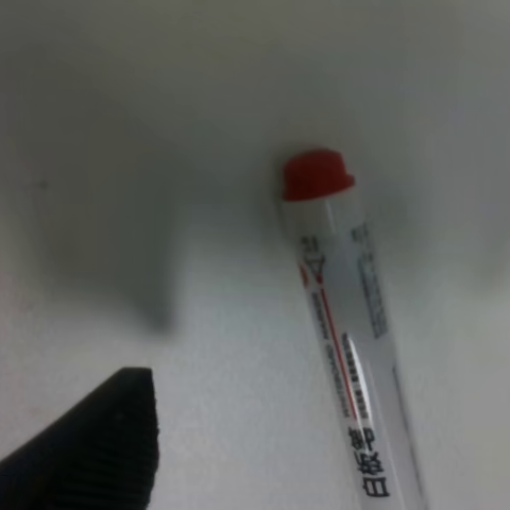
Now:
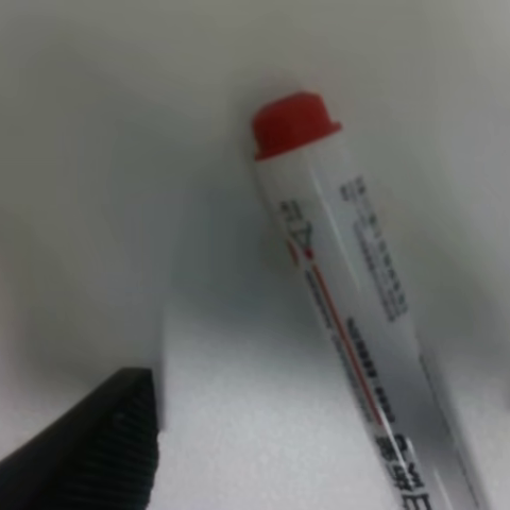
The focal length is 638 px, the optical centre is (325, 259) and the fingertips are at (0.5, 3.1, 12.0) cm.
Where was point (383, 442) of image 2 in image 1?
[355, 434]
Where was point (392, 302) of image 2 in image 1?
[378, 323]
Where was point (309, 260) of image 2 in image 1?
[318, 284]
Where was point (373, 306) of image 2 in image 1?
[365, 326]
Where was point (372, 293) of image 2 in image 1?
[365, 316]
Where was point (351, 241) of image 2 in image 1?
[354, 273]
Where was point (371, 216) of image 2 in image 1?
[370, 254]
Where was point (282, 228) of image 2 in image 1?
[298, 256]
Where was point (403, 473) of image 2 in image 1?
[367, 460]
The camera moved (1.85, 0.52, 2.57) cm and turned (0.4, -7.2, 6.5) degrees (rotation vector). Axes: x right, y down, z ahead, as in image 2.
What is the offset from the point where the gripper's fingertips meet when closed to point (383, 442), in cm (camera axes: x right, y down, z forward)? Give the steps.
Match in image 1: (355, 434)
Lens distortion: small
Corrected for the turn = (355, 434) rotated by (-0.4, 7.2, -6.5) degrees = (457, 432)
Parallax in x = 457 − 383 = 74 px
Pixels from centre = 457 − 325 = 132 px
Depth = (focal length × move right − pixels from centre × move ahead) ÷ parallax = (638 × 1.85 − 132 × 2.57) ÷ 74 = (1180.3 − 339.24) ÷ 74 = 841.06 ÷ 74 = 11.4 cm
Right of the camera = (x − centre x) × depth ÷ focal length = (383 − 325) × 11.4 ÷ 638 = 1.0 cm
Down from the camera = (y − centre y) × depth ÷ focal length = (442 − 259) × 11.4 ÷ 638 = 3.3 cm
Offset = (right, down, depth) − fingertips = (1.0, 3.3, 11.4) − (0.5, 3.1, 12.0) = (0.5, 0.2, -0.6) cm
Between the fingers? yes
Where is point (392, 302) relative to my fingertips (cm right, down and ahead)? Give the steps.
Match in image 1: (378, 323)
Lens distortion: small
Corrected for the turn = (378, 323) rotated by (-0.4, 7.2, -6.5) degrees = (467, 318)
Parallax in x = 467 − 392 = 75 px
Pixels from centre = 467 − 325 = 142 px
Depth = (focal length × move right − pixels from centre × move ahead) ÷ parallax = (638 × 1.85 − 142 × 2.57) ÷ 75 = (1180.3 − 364.94) ÷ 75 = 815.36 ÷ 75 = 10.9 cm
Right of the camera = (x − centre x) × depth ÷ focal length = (392 − 325) × 10.9 ÷ 638 = 1.1 cm
Down from the camera = (y − centre y) × depth ÷ focal length = (302 − 259) × 10.9 ÷ 638 = 0.7 cm
Offset = (right, down, depth) − fingertips = (1.1, 0.7, 10.9) − (0.5, 3.1, 12.0) = (0.6, -2.4, -1.1) cm
Between the fingers? no
